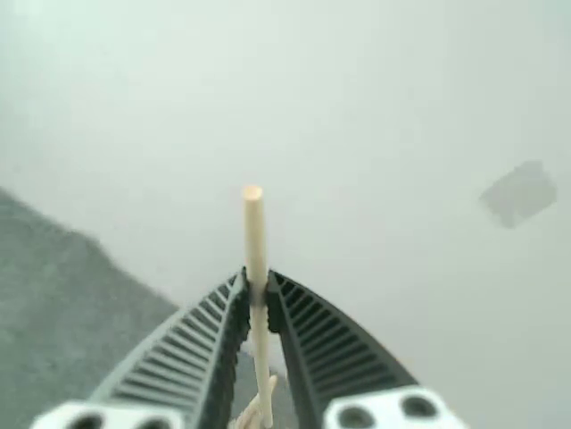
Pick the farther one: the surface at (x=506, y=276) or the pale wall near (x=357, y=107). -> I'd go with the surface at (x=506, y=276).
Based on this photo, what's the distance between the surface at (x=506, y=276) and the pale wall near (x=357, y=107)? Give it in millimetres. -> About 249 millimetres, straight-line.
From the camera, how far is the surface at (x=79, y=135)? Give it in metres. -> The camera is 0.403 metres from the surface at (x=79, y=135).
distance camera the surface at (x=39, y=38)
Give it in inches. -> Roughly 14.2 inches.
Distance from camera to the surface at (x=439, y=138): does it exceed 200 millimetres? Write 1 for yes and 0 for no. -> 1
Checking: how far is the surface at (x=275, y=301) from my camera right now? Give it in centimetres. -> 11.8 centimetres, roughly.
